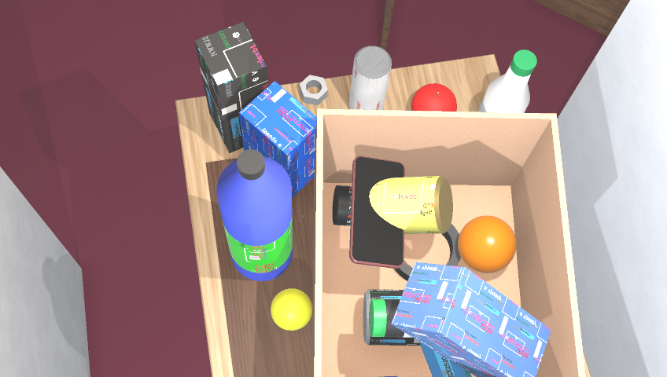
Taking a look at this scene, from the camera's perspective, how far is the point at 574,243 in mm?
1678

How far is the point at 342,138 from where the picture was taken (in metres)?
1.112

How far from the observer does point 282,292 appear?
1.138 meters

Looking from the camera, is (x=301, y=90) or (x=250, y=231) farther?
(x=301, y=90)

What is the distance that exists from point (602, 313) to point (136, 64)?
50.34 inches

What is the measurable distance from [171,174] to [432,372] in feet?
3.724

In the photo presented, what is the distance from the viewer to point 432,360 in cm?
106.7

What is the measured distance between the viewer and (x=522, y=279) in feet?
3.877

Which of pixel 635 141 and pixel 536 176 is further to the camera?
pixel 635 141

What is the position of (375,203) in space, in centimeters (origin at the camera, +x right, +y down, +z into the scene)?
(5.4, 2.0, 108.2)

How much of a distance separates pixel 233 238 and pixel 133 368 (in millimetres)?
933

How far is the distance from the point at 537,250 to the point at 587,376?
0.200 m

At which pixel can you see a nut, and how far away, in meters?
[316, 83], 1.306 meters

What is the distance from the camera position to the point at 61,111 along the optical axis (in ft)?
6.887

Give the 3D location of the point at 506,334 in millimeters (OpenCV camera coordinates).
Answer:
(196, 166, 960)

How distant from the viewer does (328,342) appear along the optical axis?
115.9 cm

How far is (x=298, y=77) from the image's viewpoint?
7.092 ft

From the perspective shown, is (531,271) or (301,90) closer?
(531,271)
